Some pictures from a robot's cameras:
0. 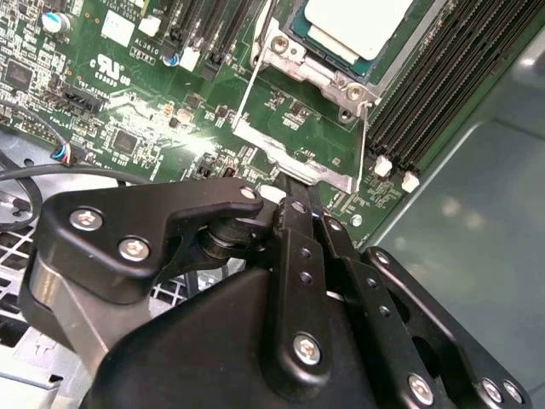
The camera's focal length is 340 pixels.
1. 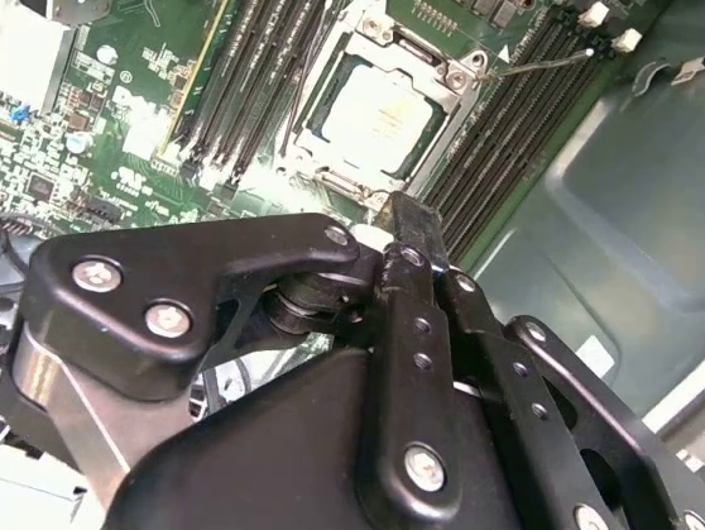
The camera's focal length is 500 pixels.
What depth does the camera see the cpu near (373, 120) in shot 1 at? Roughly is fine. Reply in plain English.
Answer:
Its depth is about 237 millimetres.
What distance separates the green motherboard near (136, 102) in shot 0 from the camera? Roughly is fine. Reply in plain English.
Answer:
Looks like 180 millimetres.
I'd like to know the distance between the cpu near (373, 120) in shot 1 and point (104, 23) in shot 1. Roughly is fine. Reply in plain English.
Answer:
Approximately 127 millimetres.
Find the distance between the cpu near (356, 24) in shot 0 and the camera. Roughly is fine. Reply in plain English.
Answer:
About 160 millimetres.
